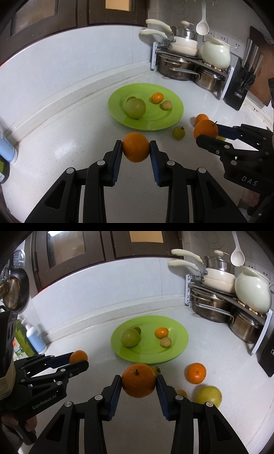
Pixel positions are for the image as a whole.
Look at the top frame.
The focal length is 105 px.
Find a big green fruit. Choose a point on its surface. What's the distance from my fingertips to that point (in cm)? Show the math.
Where the fingertips would meet: at (135, 143), depth: about 13.1 cm
Big green fruit: at (135, 108), depth: about 23.9 cm
Ahead = object depth - fingertip depth = 23.9 - 13.1 = 10.8 cm
Right of the fingertips: about 0.0 cm
Down from the fingertips: about -5.3 cm
Distance = sqrt(ahead^2 + right^2 + down^2) = sqrt(10.8^2 + 0.0^2 + (-5.3)^2) = 12.0 cm
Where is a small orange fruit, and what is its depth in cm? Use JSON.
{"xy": [157, 98], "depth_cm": 29.8}
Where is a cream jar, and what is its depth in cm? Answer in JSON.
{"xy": [215, 52], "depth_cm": 26.7}
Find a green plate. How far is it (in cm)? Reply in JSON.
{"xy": [174, 120], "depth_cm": 24.7}
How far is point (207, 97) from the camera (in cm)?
37.8
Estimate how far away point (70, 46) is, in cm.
22.1
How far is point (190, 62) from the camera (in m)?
0.391
